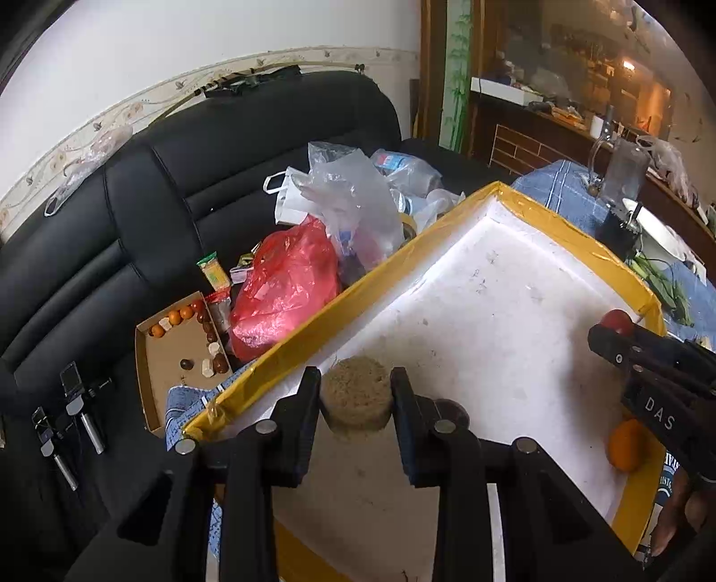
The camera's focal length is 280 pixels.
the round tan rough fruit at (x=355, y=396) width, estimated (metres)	0.026
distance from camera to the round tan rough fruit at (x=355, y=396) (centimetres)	9.6
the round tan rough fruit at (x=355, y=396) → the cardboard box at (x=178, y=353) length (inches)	21.5
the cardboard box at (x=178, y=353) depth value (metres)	0.490
